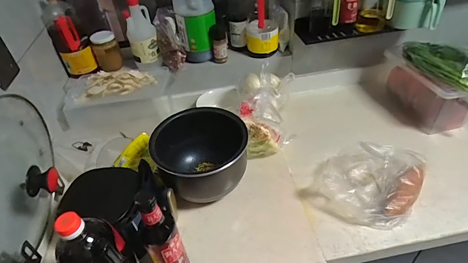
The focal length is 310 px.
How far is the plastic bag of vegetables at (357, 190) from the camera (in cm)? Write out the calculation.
Edges: (314, 171), (419, 195)
Physical span ≈ 26.0 cm
Apparent span = √((419 - 314)² + (195 - 171)²) = 108 px
Distance = focal length × physical span / apparent span = 310 × 26.0 / 108 = 74.6 cm
